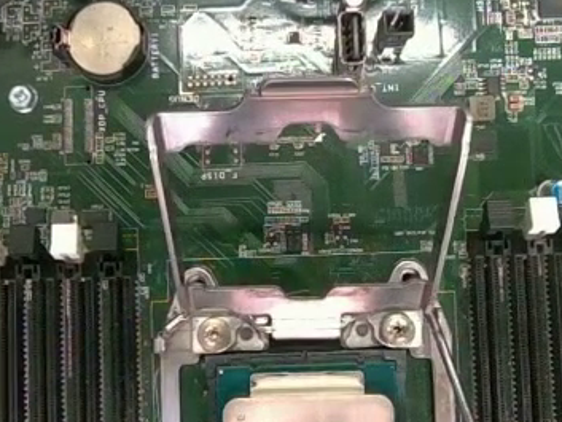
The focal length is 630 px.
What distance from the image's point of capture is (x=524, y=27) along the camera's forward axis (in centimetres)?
17.1

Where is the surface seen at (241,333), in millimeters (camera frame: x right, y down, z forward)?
(-10, 31, 160)

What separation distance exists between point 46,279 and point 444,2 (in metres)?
0.129

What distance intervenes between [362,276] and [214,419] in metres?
0.053

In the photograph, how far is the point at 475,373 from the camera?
16.2 centimetres

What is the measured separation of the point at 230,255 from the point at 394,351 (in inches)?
1.92

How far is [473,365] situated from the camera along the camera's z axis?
0.163 meters

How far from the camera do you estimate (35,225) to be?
15.2 centimetres

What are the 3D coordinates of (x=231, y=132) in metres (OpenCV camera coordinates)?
(-0.013, -0.021, 0.169)

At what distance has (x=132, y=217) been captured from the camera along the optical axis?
16.8 cm

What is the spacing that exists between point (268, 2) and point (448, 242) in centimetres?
8.1

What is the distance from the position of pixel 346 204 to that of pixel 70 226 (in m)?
0.070

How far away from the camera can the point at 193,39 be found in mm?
171

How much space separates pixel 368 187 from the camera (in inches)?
6.61

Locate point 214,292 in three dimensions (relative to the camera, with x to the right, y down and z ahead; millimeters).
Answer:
(-17, 21, 164)

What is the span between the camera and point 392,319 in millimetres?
160

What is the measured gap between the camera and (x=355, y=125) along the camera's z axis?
6.63 inches

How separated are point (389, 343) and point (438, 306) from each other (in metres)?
0.017
